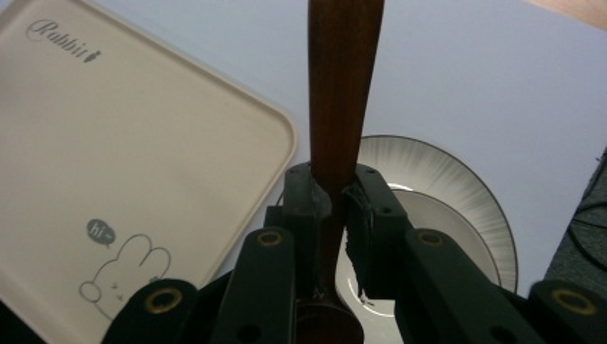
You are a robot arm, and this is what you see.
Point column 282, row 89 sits 306 mm from the camera.
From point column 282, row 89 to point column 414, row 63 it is 130 mm.
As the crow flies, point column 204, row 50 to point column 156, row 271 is 222 mm.
